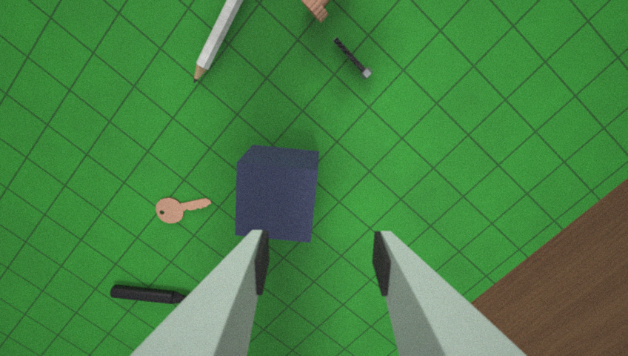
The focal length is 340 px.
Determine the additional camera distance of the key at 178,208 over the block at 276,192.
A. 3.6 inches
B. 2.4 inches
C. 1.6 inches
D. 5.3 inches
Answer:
B
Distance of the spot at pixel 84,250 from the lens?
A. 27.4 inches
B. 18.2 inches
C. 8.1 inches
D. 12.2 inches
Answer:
D
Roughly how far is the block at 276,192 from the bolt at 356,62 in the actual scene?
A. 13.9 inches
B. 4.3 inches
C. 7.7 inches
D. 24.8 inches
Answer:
B
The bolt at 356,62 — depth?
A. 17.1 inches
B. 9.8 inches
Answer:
B
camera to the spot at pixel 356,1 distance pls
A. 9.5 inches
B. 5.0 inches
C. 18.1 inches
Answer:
A
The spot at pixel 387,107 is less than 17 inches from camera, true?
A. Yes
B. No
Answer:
A
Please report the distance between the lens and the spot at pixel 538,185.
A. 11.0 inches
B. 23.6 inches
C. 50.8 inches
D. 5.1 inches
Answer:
A
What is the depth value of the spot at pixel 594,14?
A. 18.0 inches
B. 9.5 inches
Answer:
B
